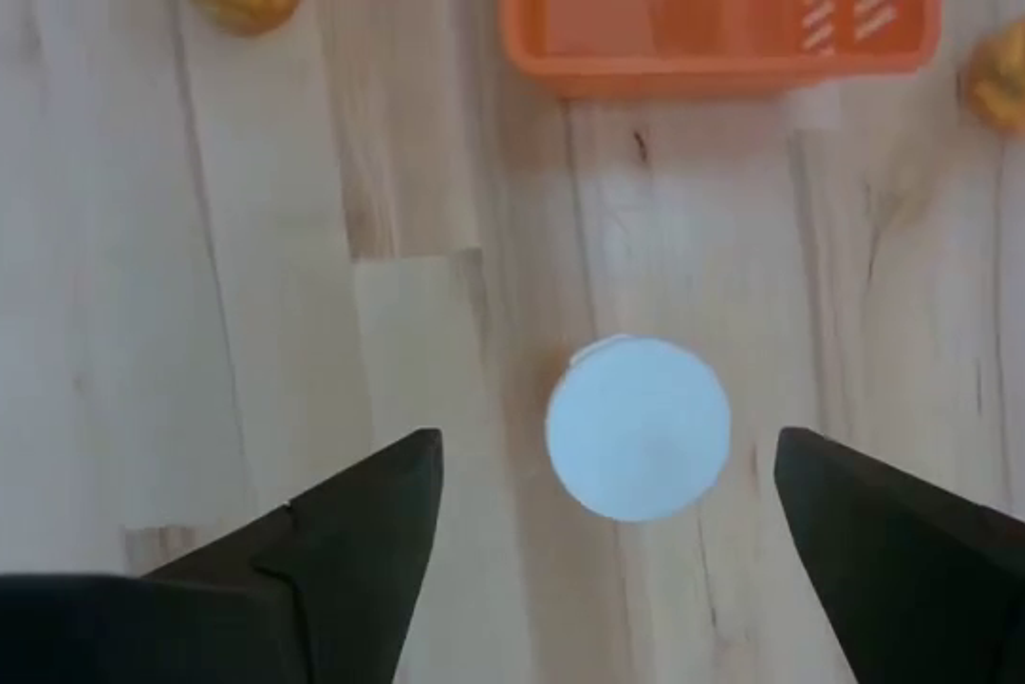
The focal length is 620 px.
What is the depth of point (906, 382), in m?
0.223
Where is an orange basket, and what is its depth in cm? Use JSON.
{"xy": [574, 29], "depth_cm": 20.5}
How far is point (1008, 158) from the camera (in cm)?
22.1
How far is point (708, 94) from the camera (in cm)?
21.0
